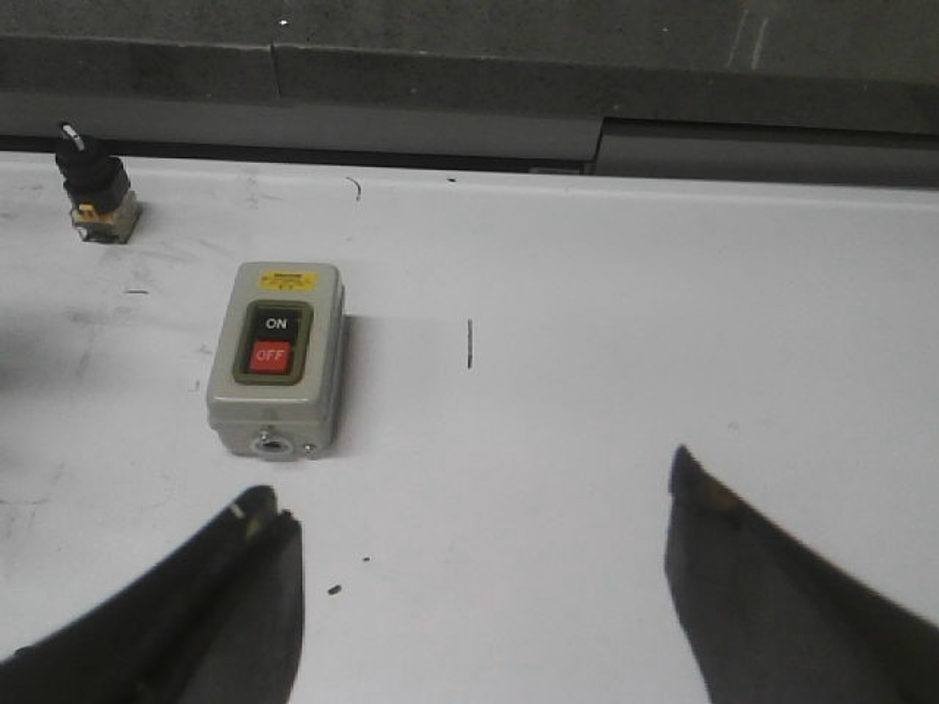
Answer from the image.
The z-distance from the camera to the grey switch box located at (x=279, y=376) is 346 mm.
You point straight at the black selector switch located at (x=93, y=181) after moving 227 mm left and 4 mm up.
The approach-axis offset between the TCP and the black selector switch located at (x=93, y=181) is 339 mm.
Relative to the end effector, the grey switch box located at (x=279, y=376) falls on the left.
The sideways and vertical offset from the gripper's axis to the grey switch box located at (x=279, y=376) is 93 mm left and 69 mm down.
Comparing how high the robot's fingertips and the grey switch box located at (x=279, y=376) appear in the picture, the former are lower.
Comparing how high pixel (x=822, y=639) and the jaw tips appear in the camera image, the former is lower.
